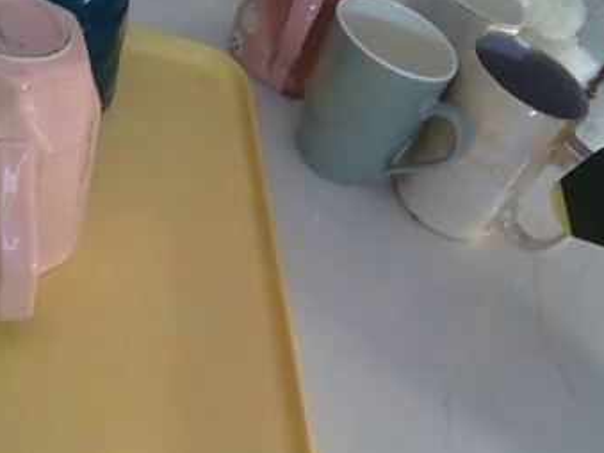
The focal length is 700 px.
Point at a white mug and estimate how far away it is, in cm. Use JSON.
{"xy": [526, 106], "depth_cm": 41.0}
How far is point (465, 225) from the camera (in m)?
0.486
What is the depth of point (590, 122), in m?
0.600
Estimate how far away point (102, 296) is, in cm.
34.3
